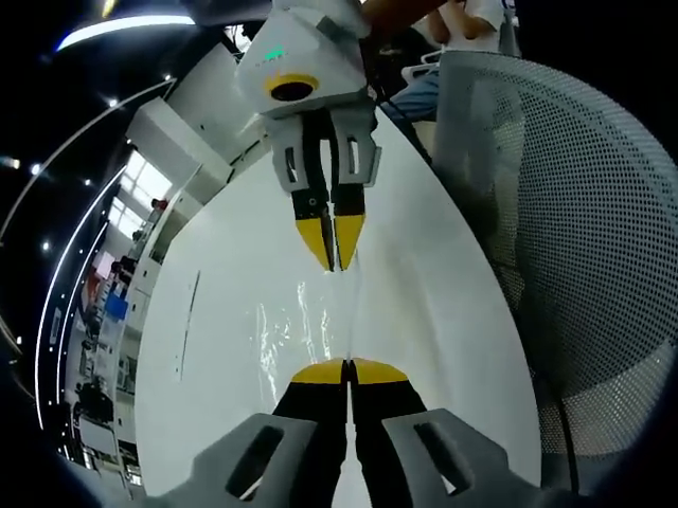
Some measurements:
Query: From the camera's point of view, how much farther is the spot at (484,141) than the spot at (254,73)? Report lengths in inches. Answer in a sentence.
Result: In this image, the spot at (484,141) is behind the spot at (254,73) by roughly 3.9 inches.
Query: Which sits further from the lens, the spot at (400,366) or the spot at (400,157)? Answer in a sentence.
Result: Out of the spot at (400,157) and the spot at (400,366), the one further from the camera is the spot at (400,157).
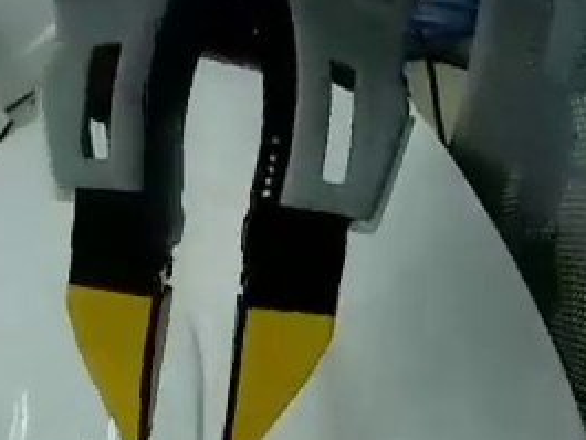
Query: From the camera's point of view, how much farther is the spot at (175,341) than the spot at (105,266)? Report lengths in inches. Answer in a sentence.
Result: In this image, the spot at (175,341) is behind the spot at (105,266) by roughly 6.1 inches.
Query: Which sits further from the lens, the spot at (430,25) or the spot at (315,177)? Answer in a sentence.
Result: Out of the spot at (315,177) and the spot at (430,25), the one further from the camera is the spot at (430,25).
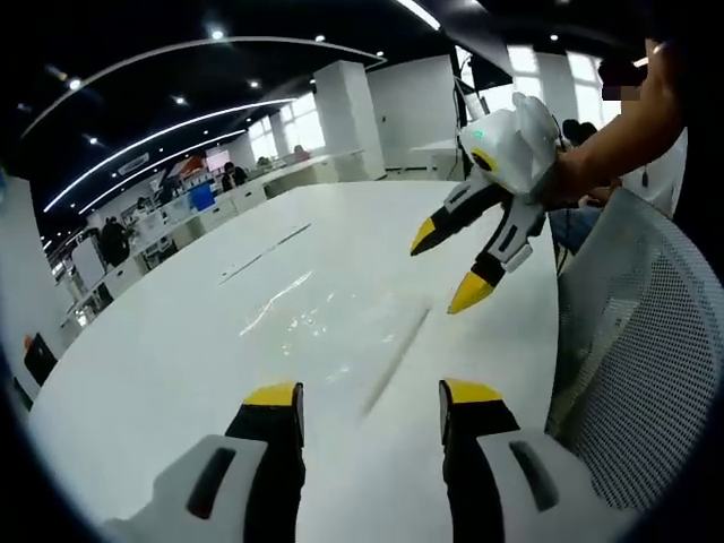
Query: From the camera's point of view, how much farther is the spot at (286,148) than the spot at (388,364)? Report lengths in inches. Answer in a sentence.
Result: In this image, the spot at (286,148) is behind the spot at (388,364) by roughly 213.1 inches.
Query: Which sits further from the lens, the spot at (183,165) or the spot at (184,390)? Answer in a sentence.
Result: Out of the spot at (184,390) and the spot at (183,165), the one further from the camera is the spot at (183,165).
